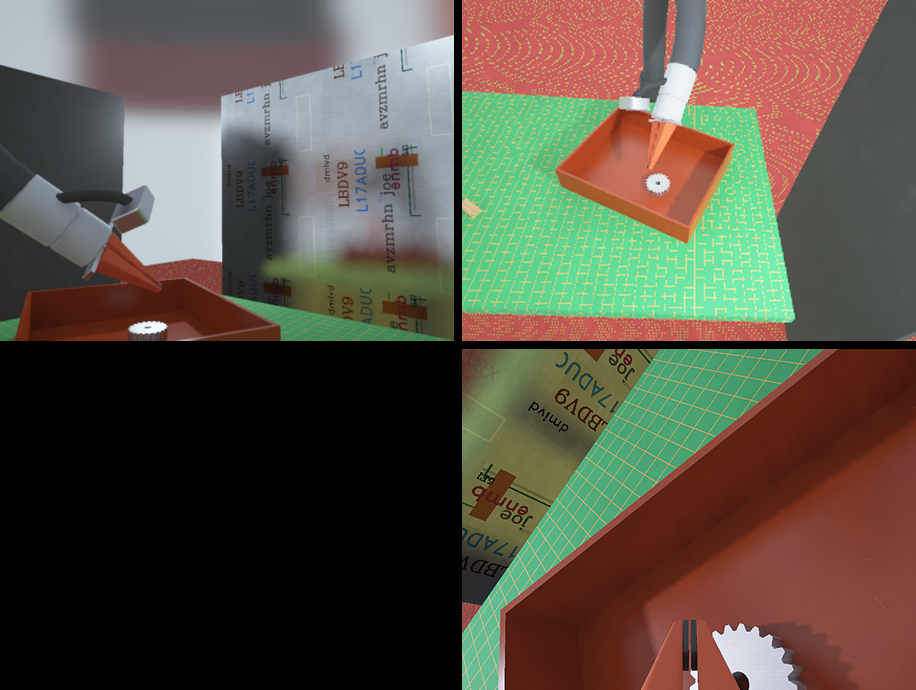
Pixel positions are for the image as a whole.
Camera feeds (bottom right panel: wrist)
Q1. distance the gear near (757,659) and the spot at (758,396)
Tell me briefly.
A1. Straight line: 181 millimetres.

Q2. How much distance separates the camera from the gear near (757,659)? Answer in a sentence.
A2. It's roughly 152 millimetres from the lens.

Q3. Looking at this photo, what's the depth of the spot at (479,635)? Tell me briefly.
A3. Looks like 323 millimetres.

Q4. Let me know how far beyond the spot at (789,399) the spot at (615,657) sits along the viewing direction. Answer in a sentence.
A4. The spot at (615,657) is farther by 62 millimetres.

